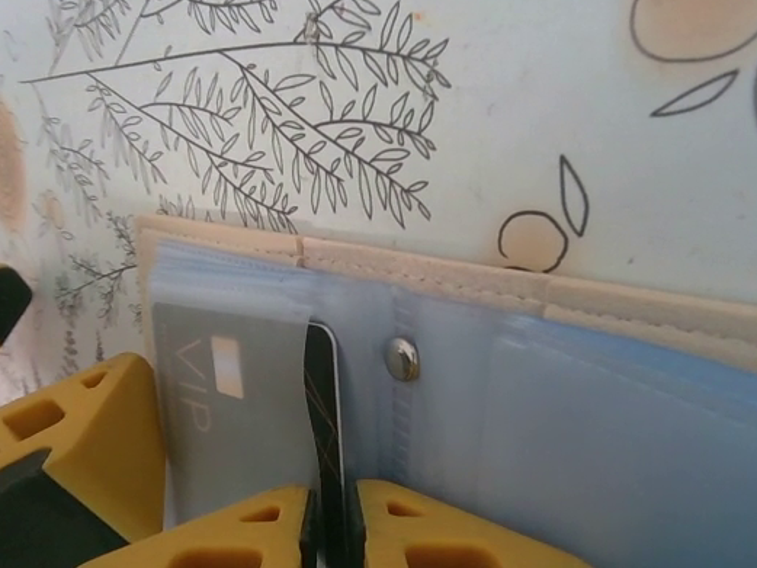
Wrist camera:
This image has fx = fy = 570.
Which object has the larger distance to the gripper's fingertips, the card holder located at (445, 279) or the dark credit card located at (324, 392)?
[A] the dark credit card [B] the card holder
[B] the card holder
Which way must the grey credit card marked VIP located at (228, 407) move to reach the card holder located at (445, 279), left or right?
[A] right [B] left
[A] right
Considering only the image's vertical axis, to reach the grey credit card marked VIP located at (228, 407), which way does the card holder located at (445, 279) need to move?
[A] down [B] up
[A] down
